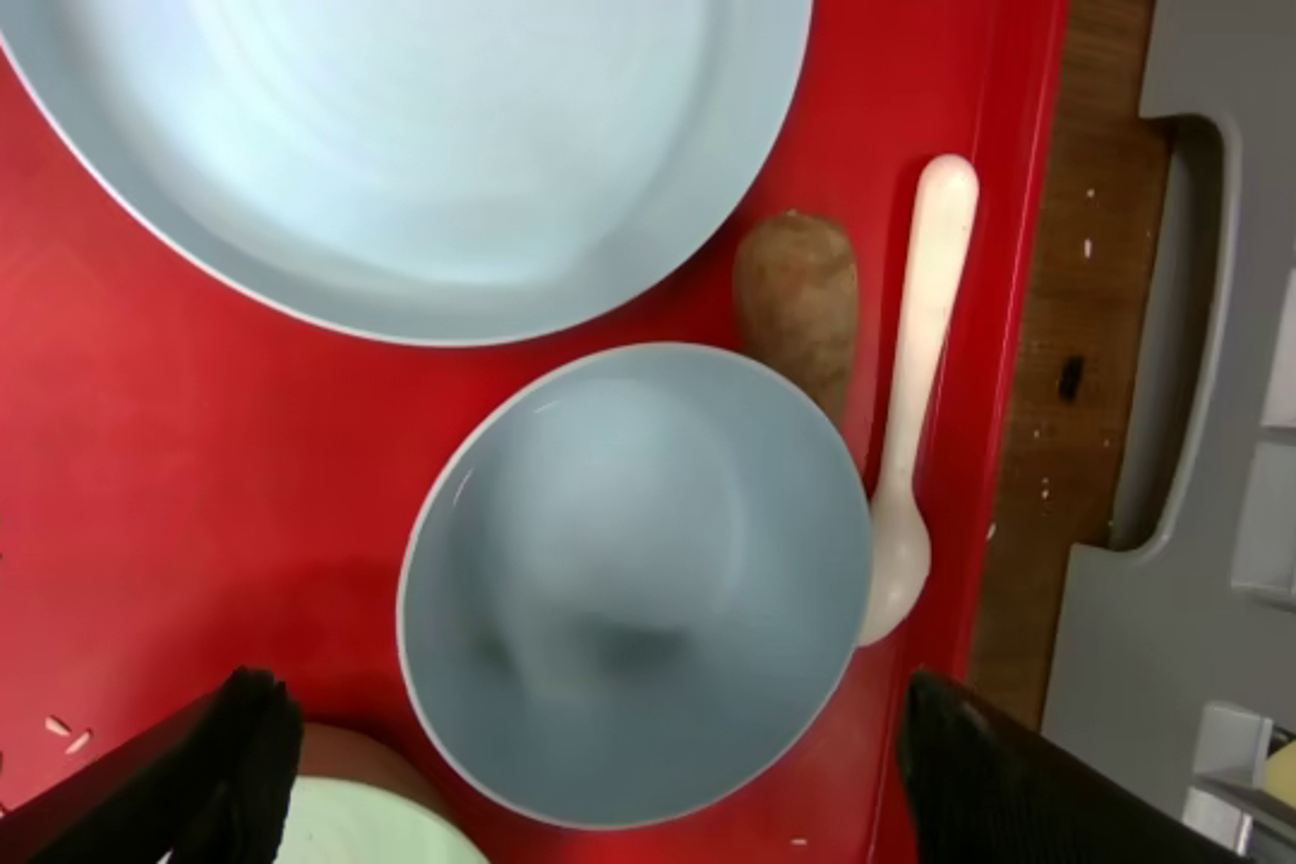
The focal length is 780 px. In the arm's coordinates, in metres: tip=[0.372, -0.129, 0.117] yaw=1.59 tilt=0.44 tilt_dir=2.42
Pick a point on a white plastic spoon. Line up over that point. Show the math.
White plastic spoon: at (946, 183)
Where the gripper would land: (465, 513)
Offset right in the image ≈ 0.146 m
Offset up in the image ≈ 0.091 m
Image right, in the arm's axes = (cos(yaw), sin(yaw)) = (cos(1.59), sin(1.59)) = (-0.019, 1.000)
Image up, in the arm's axes = (-sin(yaw), cos(yaw)) = (-1.000, -0.019)
Move = offset right * image right + offset up * image up = 0.146 * (-0.019, 1.000) + 0.091 * (-1.000, -0.019) = (-0.094, 0.144) m
New position = tip + move = (0.372, -0.129) + (-0.094, 0.144) = (0.278, 0.015) m
Length of the move = sqrt((-0.094)^2 + 0.144^2) = 0.172 m
Lined up before the move (within 0.02 m)? 0.172 >= 0.02, so no
